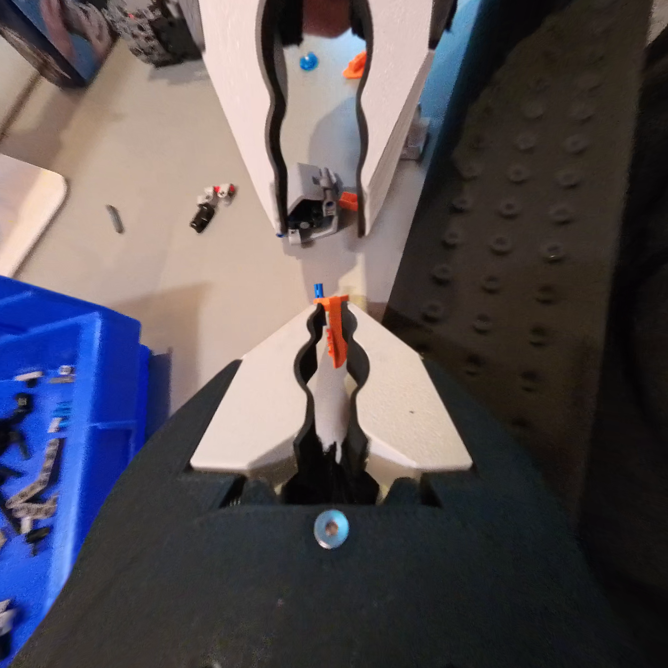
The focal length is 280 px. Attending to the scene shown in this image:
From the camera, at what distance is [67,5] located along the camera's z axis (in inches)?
11.28

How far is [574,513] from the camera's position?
0.112 meters

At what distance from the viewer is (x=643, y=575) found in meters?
0.109

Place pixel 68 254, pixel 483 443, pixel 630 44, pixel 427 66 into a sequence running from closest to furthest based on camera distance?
pixel 483 443
pixel 427 66
pixel 630 44
pixel 68 254

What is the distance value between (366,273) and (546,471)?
133 millimetres

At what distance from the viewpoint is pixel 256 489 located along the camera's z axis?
5.8 centimetres

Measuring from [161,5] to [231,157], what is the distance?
0.496 feet

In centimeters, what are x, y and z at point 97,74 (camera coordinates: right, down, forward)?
(-27.1, -29.8, 32.2)

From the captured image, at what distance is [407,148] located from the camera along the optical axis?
0.609 feet

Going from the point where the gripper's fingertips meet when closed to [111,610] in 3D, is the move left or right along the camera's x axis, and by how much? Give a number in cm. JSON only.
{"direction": "left", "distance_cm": 3.2}

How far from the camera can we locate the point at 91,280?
23.8 centimetres

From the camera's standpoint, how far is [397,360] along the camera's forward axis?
0.308 ft

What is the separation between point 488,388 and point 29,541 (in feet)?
0.938

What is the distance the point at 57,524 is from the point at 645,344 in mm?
269

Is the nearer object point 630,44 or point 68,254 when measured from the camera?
point 630,44

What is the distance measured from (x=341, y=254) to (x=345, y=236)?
0.045 ft

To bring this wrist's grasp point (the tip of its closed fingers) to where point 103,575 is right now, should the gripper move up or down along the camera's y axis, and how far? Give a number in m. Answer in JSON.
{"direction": "down", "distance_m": 0.056}

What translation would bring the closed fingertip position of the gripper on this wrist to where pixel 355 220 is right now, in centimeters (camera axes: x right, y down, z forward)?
(1.5, -6.3, 4.1)

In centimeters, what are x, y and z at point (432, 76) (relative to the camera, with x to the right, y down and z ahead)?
(7.3, -19.2, 20.8)

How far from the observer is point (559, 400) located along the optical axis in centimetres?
12.1

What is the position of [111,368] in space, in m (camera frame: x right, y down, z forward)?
(-0.123, 0.019, 0.154)

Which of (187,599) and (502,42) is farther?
(502,42)

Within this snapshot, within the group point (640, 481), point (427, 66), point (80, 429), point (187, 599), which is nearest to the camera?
point (187, 599)

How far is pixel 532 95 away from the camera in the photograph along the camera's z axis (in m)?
0.163

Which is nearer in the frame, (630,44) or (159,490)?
(159,490)

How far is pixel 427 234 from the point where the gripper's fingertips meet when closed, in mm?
67

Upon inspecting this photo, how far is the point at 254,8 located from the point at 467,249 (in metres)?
0.127
